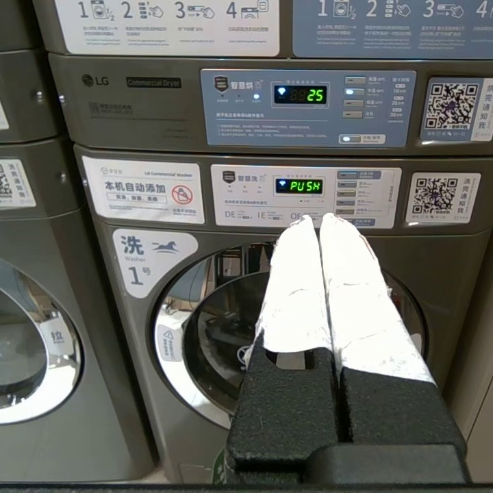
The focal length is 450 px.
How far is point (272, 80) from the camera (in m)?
0.590
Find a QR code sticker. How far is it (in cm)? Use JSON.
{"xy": [451, 108], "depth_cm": 61.0}
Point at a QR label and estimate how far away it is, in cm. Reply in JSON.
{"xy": [441, 190], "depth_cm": 68.3}
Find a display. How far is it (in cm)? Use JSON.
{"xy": [289, 94], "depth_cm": 60.0}
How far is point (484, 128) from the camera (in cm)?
62.8
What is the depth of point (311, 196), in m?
0.685
